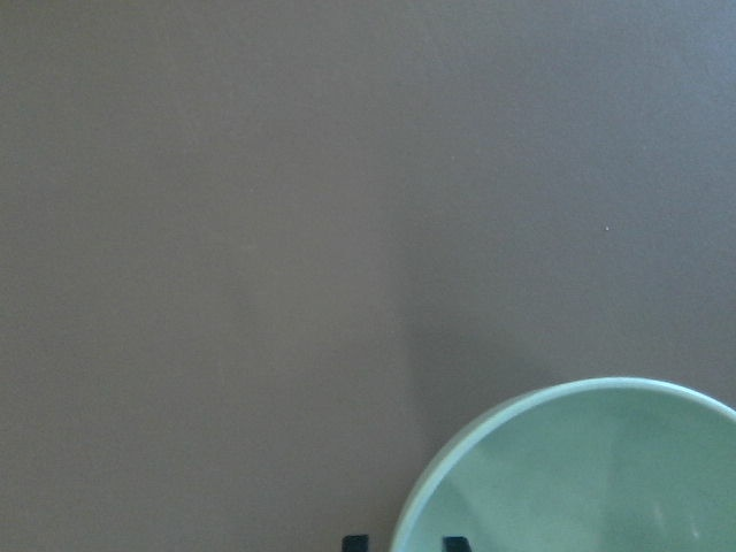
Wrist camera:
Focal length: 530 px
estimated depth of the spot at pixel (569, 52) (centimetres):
22
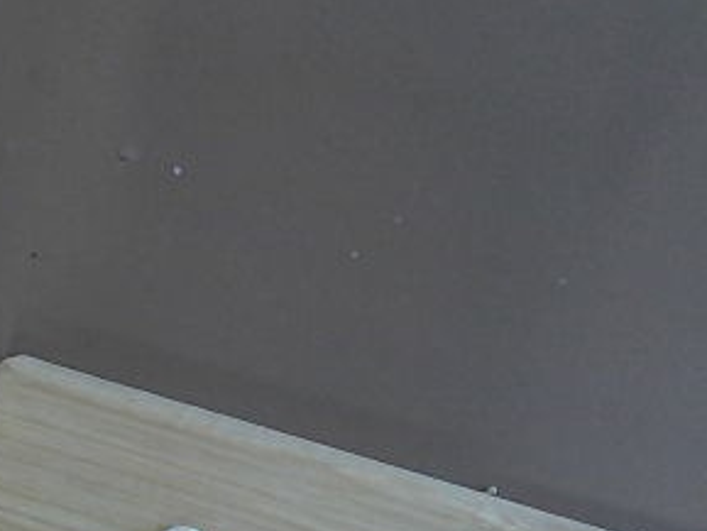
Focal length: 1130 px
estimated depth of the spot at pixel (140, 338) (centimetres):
32
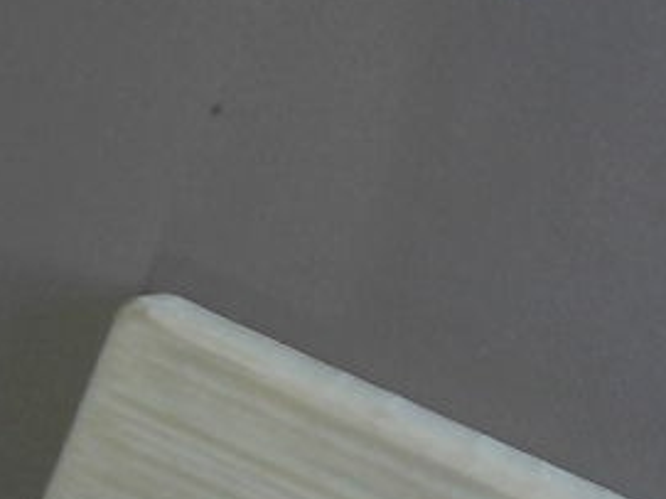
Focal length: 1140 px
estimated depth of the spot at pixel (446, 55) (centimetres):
17
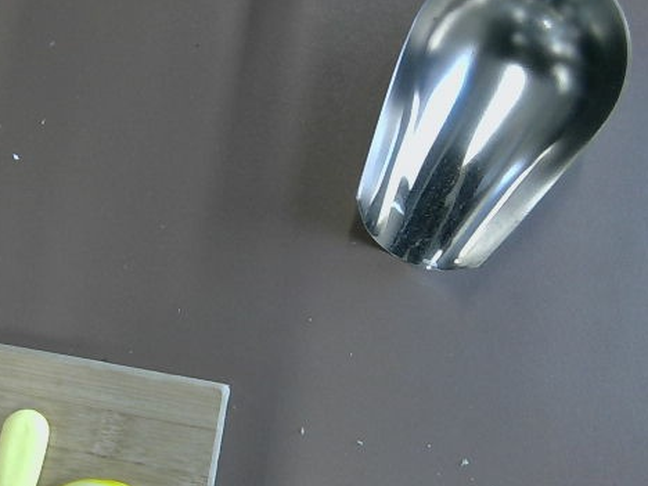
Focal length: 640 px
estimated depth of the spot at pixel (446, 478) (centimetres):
31
